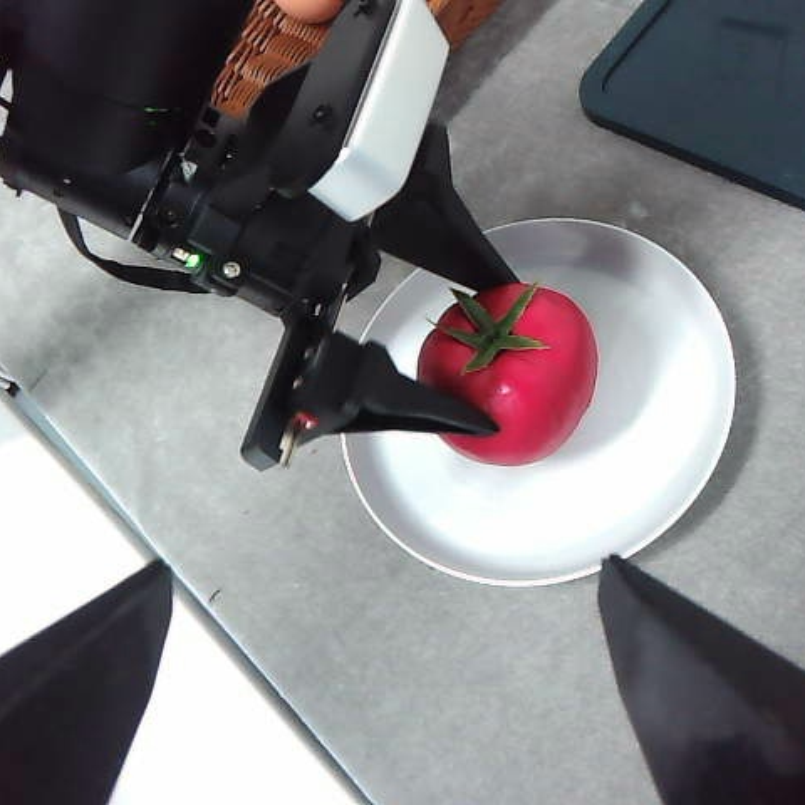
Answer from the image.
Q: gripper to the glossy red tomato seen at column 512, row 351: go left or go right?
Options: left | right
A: right
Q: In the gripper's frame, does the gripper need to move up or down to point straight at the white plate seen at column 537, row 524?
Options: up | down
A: down
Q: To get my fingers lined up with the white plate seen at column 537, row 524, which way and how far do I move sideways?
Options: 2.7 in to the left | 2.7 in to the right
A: 2.7 in to the right
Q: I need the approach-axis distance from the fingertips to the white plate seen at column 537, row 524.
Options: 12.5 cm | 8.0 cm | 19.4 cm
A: 19.4 cm
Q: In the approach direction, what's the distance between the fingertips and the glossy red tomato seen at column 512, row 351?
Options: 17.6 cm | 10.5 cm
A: 17.6 cm
